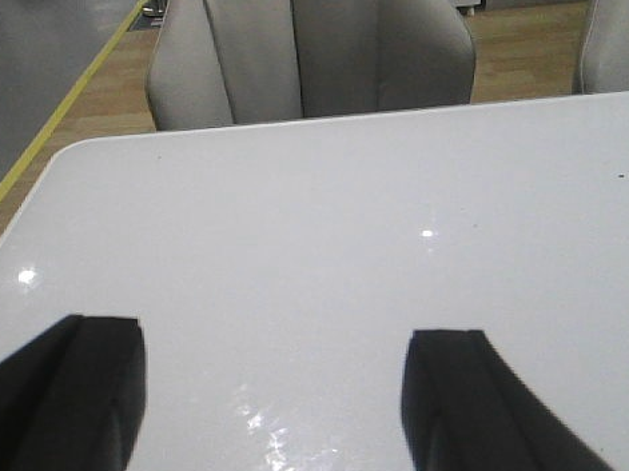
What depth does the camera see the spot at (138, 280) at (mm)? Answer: 592mm
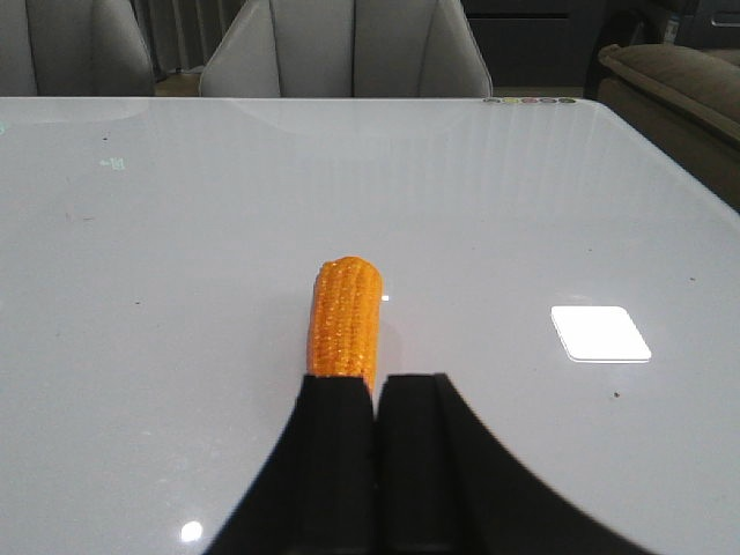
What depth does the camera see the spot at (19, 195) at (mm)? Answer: 562mm
